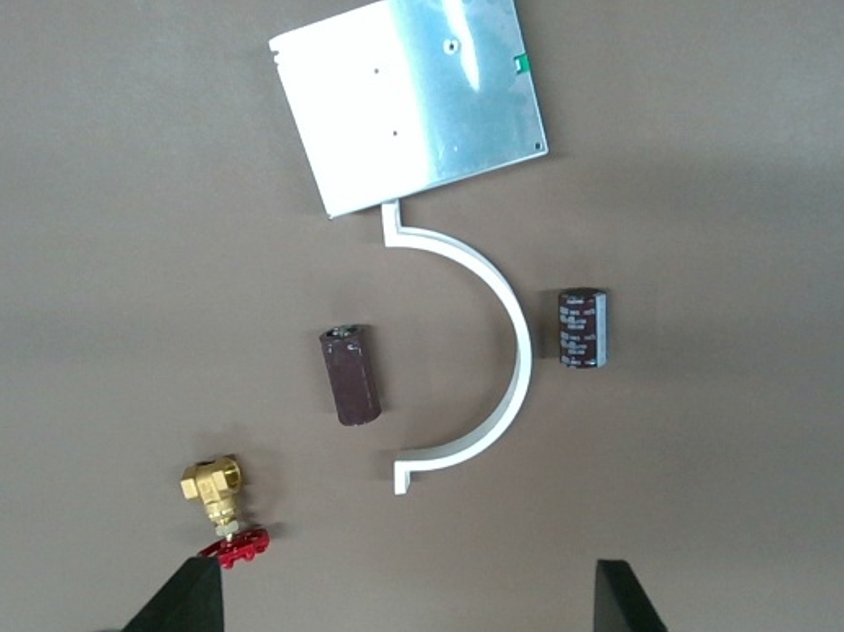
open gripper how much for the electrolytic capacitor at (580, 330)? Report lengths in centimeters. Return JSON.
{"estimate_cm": 3.0}

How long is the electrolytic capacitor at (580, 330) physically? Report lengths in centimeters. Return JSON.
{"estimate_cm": 5.0}

